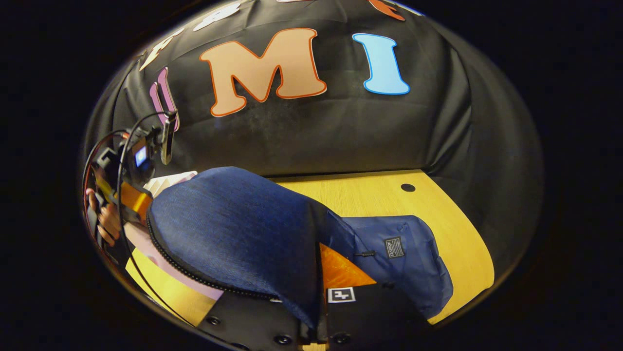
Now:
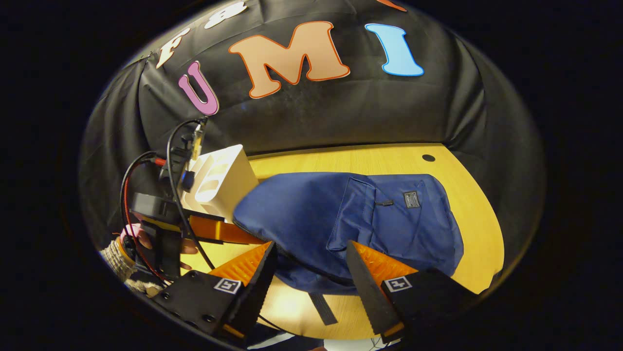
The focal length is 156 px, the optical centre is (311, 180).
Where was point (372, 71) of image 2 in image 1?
[351, 88]
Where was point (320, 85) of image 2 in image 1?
[290, 104]
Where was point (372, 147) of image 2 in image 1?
[345, 177]
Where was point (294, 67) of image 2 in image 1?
[263, 81]
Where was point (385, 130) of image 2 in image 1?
[361, 157]
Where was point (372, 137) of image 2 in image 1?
[346, 165]
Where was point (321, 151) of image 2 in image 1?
[287, 181]
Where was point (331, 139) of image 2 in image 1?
[299, 167]
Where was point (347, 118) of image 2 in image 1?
[319, 144]
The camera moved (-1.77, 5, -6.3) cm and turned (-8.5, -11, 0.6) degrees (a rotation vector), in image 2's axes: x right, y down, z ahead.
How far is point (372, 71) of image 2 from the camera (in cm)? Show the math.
Match in image 1: (351, 88)
Lens distortion: too large to triangulate
Depth ≈ 35.2 cm
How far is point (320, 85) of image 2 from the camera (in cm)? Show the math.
Match in image 1: (290, 104)
Lens distortion: too large to triangulate
Depth ≈ 41.1 cm
